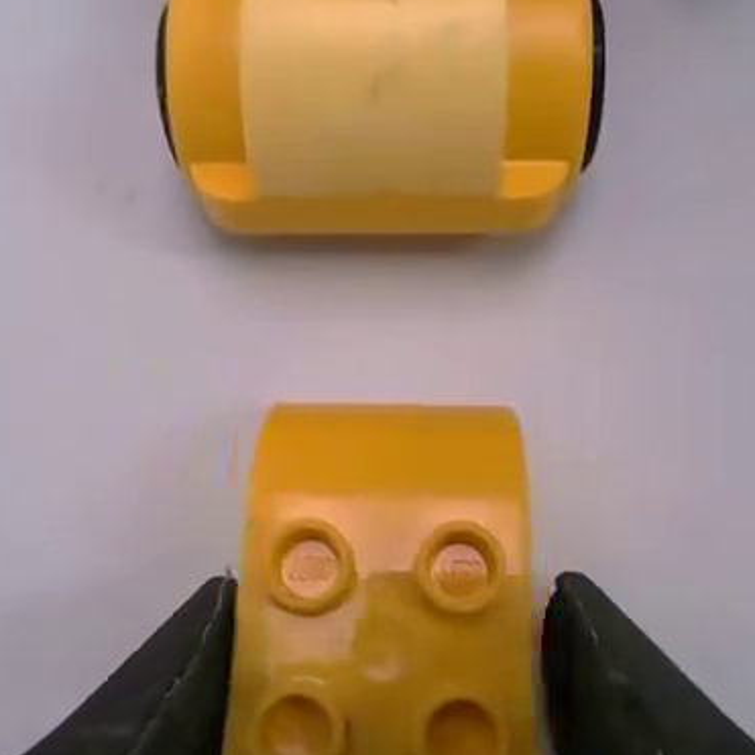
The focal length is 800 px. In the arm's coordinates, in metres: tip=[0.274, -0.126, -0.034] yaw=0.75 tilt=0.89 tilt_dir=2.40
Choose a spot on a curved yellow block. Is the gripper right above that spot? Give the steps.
Curved yellow block: pixel (389, 467)
Spot straight below the gripper: (389, 621)
Error right in the image ~ 0.002 m
Error up in the image ~ 0.015 m
Image right, in the arm's axes = (cos(yaw), sin(yaw)) = (cos(0.75), sin(0.75)) = (0.732, 0.682)
Image up, in the arm's axes = (-sin(yaw), cos(yaw)) = (-0.682, 0.732)
Move = error right * image right + error up * image up = 0.002 * (0.732, 0.682) + 0.015 * (-0.682, 0.732) = (-0.009, 0.012) m
Goal = tip + move = (0.274, -0.126) + (-0.009, 0.012) = (0.265, -0.114) m
Length of the move = sqrt((-0.009)**2 + 0.012**2) = 0.015 m
Lined up (within 0.02 m)? 0.015 < 0.02, so yes
